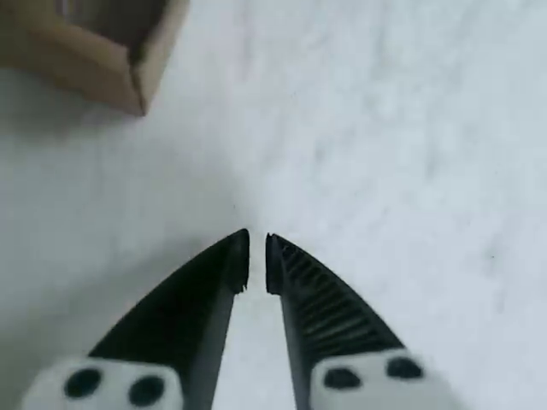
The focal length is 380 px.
Compute the depth of the point at x=494, y=395 in camera coordinates. Give it in centimeters. A rough figure will do. 21 cm
Give me the depth of the point at x=528, y=282. Give it in centimeters. A rough figure will do. 22 cm
depth check: the point at x=128, y=16 beyond the point at x=382, y=200? no
How far away from the viewer does the point at x=220, y=26 sit in centimeters? A rough figure will do. 17 cm
What's the depth to the point at x=490, y=26 in centimeters? A rough figure will do. 21 cm
does the camera sit more than 10 cm from the point at x=516, y=80 yes
Estimate the true distance between the point at x=516, y=80 and the point at x=128, y=16. Give it in centimeters. A rough figure will do. 20 cm
